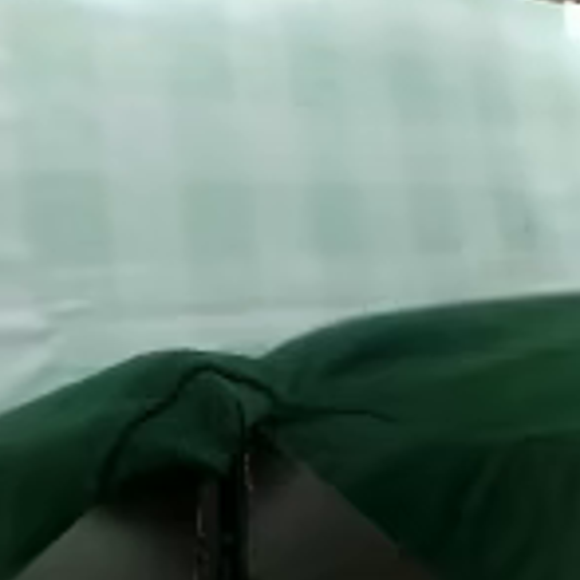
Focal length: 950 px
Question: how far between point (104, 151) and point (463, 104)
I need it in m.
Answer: 0.257

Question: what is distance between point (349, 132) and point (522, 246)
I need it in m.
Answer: 0.147

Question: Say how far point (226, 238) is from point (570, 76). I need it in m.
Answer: 0.337

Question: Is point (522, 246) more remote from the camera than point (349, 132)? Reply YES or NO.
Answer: YES

